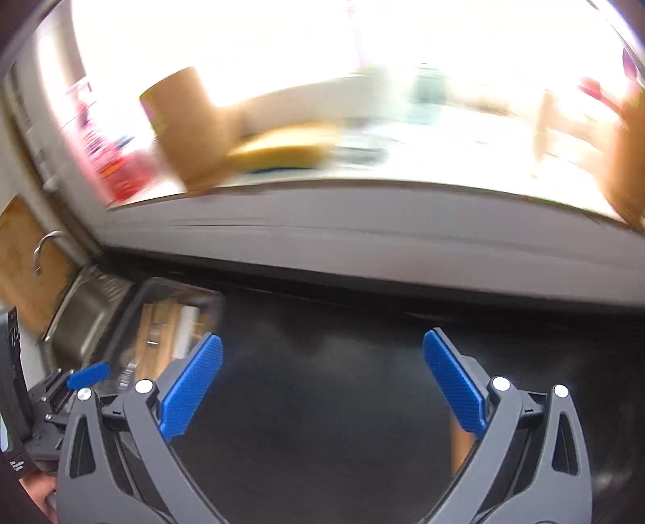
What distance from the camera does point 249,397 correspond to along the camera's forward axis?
0.853 feet

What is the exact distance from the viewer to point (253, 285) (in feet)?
1.186

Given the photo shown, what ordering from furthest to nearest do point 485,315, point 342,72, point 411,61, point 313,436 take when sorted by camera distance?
point 485,315 > point 313,436 > point 342,72 > point 411,61

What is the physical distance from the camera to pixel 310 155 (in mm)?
201

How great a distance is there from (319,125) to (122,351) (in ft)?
1.501

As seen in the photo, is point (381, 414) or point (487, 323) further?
point (487, 323)

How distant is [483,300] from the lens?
23.5 cm

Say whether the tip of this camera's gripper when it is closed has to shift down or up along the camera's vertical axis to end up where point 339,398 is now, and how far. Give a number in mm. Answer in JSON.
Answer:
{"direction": "down", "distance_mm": 110}

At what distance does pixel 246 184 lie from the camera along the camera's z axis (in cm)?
23.2

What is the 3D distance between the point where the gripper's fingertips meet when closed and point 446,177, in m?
0.147

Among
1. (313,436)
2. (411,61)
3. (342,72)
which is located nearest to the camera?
(411,61)

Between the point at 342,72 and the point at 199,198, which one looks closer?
the point at 342,72

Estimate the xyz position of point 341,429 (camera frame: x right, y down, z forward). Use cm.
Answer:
(1.8, 17.4, 21.9)

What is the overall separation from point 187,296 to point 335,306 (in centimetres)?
23.9

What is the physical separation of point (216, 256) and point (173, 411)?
337 mm

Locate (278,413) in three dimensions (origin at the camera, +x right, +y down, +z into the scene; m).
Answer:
(-0.052, 0.170, 0.242)

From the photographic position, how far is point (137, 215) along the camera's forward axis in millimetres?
352

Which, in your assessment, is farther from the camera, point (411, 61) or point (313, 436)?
point (313, 436)

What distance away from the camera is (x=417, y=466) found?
173mm

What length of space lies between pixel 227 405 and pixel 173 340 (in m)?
0.142

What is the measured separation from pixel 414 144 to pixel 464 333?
0.218 metres

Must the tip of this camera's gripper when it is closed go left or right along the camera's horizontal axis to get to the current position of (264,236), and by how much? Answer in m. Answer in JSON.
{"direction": "left", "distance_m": 0.072}

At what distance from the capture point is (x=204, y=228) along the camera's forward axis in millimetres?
316

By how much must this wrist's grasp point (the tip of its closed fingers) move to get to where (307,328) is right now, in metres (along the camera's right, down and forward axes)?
(-0.022, 0.045, 0.178)

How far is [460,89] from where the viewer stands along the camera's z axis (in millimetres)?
142

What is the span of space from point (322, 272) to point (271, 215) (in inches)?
3.85

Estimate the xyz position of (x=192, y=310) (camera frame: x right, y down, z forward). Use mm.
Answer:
(-209, 72, 348)
